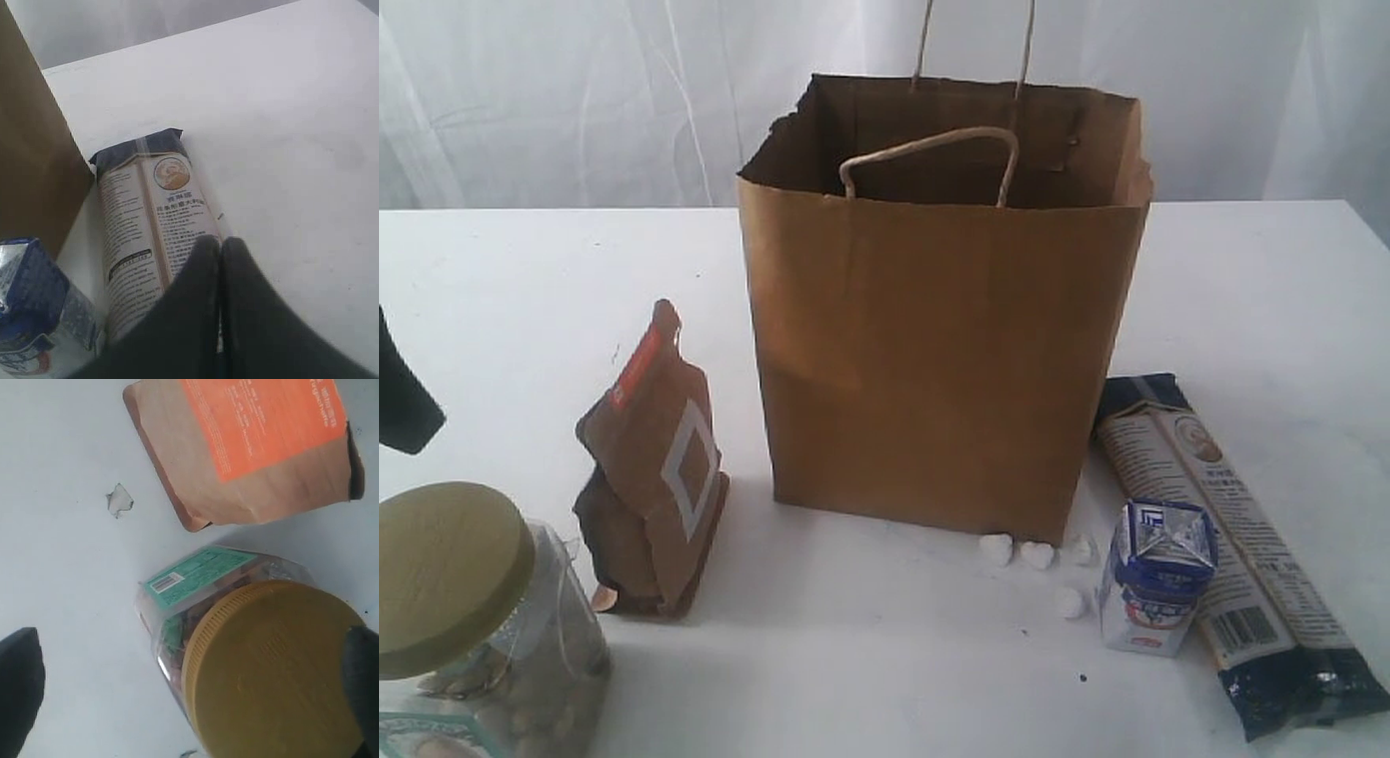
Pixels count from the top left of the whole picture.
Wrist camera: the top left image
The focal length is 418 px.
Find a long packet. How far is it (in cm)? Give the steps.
Location: (138, 247)
Edge pixels: (105, 239), (217, 228)
Size in the image = sqrt((217 - 105)^2 + (239 - 228)^2) = 113 px
Actual size: about 8.9 cm
Depth = focal length * actual size / size in the image = 418 * 8.9 / 113 = 32.9 cm
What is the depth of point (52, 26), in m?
0.74
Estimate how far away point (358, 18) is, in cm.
58.4
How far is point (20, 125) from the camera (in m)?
0.32
